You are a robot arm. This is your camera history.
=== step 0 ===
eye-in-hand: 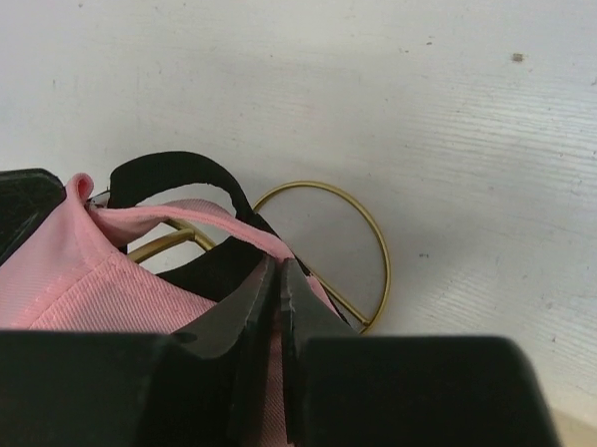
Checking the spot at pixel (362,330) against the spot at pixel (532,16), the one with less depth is the spot at pixel (532,16).
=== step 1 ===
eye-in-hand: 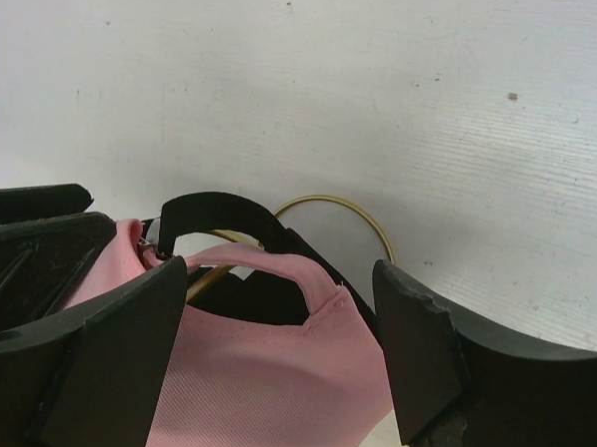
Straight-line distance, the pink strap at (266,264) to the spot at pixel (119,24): 17 inches.
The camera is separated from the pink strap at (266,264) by 6 inches.
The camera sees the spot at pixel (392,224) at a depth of 13 inches.
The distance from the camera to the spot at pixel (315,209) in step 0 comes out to 13 inches.
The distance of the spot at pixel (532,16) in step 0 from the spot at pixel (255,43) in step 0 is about 8 inches.
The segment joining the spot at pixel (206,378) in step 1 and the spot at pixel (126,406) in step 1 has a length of 2 inches.
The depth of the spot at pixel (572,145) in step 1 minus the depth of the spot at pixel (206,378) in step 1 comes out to 5 inches.
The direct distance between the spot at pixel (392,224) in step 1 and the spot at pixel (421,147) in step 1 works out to 3 inches.
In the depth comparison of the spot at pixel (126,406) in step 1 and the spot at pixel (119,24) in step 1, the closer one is the spot at pixel (126,406) in step 1.
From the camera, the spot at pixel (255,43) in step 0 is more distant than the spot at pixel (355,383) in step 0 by 12 inches.
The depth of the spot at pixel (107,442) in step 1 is 3 inches.
